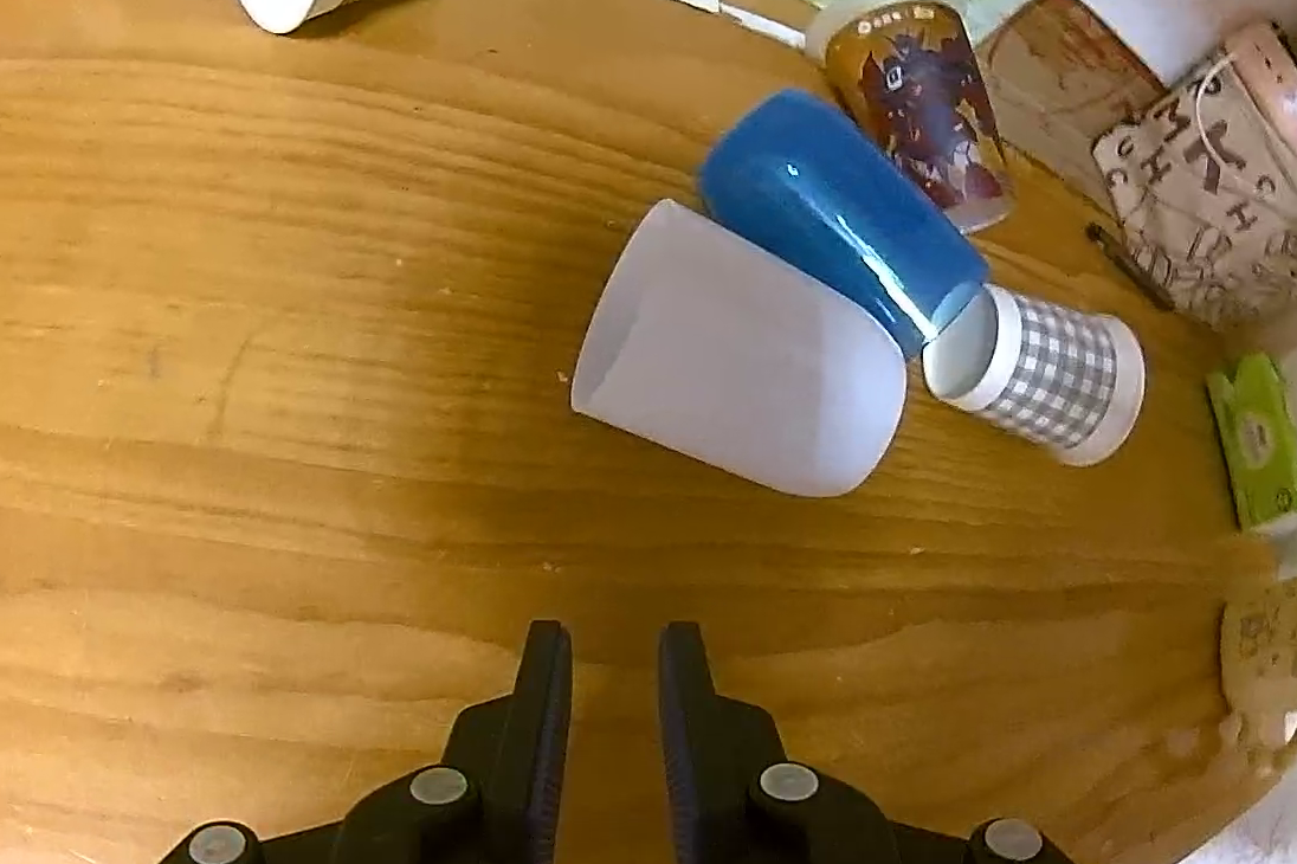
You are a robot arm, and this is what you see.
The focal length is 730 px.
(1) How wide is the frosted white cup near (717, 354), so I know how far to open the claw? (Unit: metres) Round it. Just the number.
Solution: 0.06
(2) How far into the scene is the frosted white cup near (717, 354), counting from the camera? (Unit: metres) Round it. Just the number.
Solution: 0.18
